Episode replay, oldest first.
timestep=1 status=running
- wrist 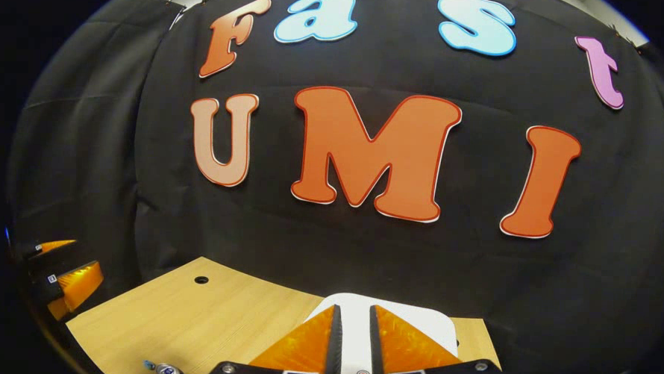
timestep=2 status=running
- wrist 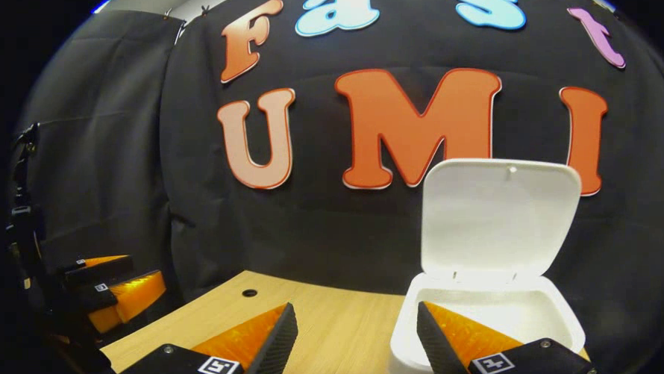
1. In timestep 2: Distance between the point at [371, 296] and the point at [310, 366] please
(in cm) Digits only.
33.2
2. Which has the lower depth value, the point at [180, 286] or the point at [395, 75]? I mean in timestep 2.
point at [395, 75]
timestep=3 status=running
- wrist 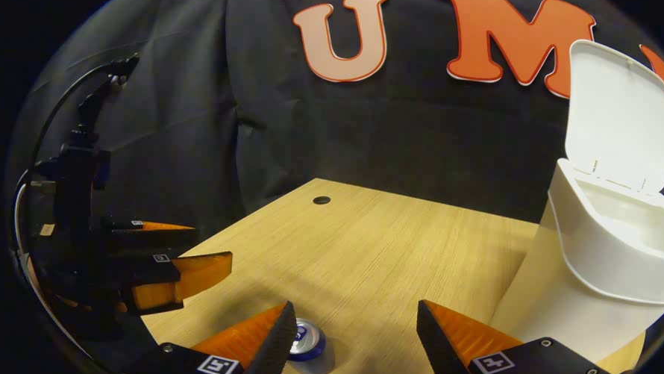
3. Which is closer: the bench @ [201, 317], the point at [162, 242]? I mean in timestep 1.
bench @ [201, 317]
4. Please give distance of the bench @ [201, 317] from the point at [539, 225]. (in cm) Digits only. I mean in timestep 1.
92.6
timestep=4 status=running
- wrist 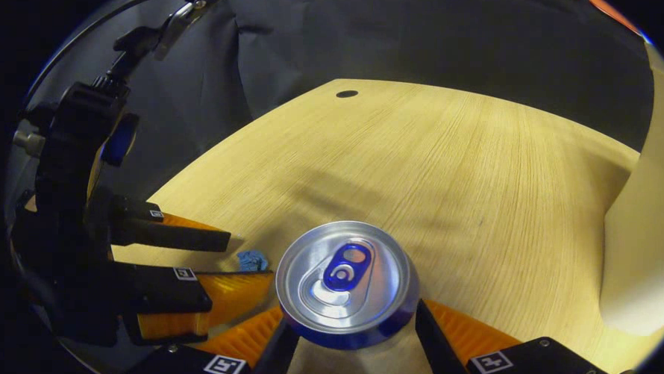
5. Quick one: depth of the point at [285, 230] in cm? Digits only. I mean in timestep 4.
26.5
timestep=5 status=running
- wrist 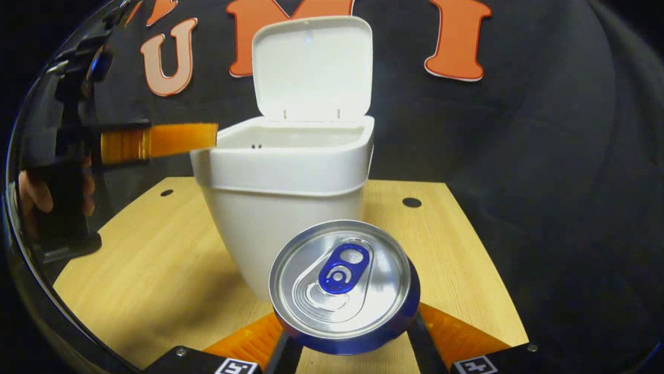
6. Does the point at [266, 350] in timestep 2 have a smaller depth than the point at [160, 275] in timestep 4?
yes
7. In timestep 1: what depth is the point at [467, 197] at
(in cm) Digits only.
43.8
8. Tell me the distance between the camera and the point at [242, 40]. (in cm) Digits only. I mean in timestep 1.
55.4
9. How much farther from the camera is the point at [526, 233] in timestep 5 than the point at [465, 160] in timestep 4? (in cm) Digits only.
21.0
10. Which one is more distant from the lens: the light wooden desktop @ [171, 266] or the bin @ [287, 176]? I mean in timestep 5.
light wooden desktop
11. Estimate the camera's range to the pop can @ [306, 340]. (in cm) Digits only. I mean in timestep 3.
20.4
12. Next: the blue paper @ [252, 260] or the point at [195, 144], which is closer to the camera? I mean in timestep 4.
blue paper @ [252, 260]
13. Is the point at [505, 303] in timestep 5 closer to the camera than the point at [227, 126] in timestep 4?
yes
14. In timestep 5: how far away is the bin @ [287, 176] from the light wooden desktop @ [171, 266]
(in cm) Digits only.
43.2
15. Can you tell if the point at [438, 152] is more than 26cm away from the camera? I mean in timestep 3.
yes
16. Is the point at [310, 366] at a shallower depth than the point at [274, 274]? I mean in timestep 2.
yes
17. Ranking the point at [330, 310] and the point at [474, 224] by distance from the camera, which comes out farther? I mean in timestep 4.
point at [474, 224]
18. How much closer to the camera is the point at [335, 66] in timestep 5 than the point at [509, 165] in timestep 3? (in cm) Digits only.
12.1
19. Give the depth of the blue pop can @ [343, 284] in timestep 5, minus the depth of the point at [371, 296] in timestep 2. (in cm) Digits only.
-55.3
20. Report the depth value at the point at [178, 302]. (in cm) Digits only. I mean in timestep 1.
55.3
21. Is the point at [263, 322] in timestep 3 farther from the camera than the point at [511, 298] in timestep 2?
no
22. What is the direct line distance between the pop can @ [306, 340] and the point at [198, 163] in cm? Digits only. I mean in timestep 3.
73.6
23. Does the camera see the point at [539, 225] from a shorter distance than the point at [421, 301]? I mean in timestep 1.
yes
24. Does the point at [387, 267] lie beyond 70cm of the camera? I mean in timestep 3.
no
